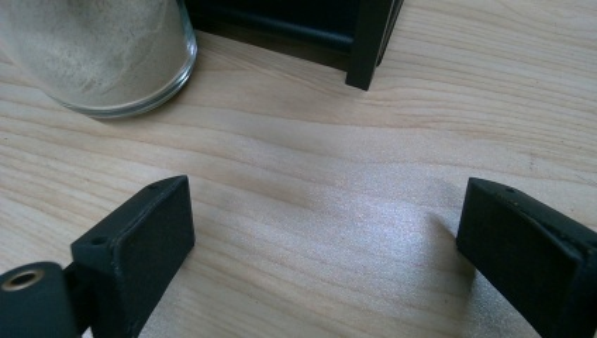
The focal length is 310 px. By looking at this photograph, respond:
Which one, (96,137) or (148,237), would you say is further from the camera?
(96,137)

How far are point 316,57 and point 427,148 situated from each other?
8.5 centimetres

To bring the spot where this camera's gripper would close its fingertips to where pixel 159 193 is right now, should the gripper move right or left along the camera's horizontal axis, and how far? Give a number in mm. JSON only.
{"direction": "left", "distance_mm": 47}

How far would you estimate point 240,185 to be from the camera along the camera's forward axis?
0.486 ft

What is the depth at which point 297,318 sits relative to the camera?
4.89 inches

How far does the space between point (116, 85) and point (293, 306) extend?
13.0 centimetres

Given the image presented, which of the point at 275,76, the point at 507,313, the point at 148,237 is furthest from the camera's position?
the point at 275,76

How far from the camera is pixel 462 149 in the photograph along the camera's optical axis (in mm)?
154

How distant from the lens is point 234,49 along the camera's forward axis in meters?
0.188

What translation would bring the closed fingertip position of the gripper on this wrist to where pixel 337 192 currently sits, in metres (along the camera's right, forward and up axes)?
(0.010, 0.034, -0.005)

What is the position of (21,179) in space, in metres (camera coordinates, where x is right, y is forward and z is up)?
(-0.138, 0.152, -0.005)

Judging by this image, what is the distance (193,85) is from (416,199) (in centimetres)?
13.5

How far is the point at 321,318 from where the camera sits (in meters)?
0.124

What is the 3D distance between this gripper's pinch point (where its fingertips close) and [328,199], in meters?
0.034

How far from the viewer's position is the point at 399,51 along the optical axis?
0.602 ft

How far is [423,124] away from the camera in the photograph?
6.37 inches

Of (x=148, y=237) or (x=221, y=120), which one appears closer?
(x=148, y=237)

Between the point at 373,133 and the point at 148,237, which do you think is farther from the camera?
the point at 373,133

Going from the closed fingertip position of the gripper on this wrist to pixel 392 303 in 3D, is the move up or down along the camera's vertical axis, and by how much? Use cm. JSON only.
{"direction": "down", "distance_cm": 4.9}

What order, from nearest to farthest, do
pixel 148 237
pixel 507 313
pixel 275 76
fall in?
pixel 148 237
pixel 507 313
pixel 275 76

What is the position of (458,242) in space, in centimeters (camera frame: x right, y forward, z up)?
(6.6, 12.6, -3.1)

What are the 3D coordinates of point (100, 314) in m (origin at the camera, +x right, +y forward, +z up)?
(-0.045, 0.069, -0.033)

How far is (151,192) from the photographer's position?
8.5 cm

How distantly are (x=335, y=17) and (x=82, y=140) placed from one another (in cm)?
15.2

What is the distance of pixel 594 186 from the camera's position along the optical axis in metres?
0.143

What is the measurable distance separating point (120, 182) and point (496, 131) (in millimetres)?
193
